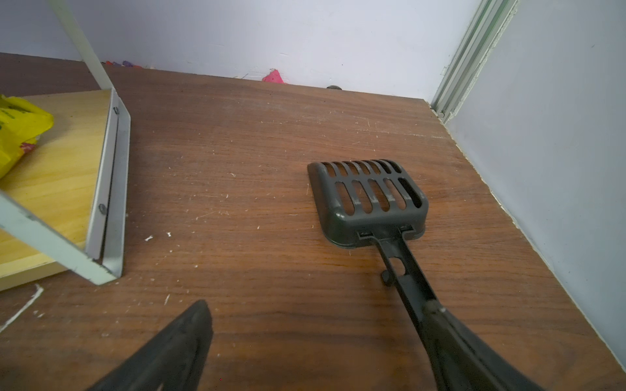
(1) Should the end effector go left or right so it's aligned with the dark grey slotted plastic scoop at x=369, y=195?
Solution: right
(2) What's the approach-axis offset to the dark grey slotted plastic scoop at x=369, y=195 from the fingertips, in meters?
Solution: approximately 0.107 m
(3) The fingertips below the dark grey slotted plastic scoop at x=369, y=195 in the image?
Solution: yes
